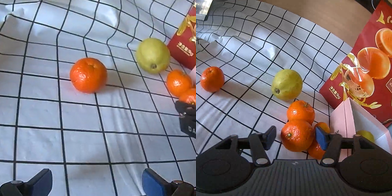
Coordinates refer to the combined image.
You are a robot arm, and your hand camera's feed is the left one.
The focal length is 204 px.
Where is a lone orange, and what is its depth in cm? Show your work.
Position in the image: (88, 75)
Endpoints: (69, 75), (107, 75)
Apparent span = 107 − 69 = 38 px
Actual span ≈ 4.5 cm
Distance = focal length × actual span ÷ apparent span = 204 × 4.5 ÷ 38 = 24.2 cm
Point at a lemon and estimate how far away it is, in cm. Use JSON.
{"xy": [152, 55], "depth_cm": 30.0}
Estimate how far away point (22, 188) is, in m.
0.094
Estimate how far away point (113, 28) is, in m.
0.333
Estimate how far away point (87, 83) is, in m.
0.233
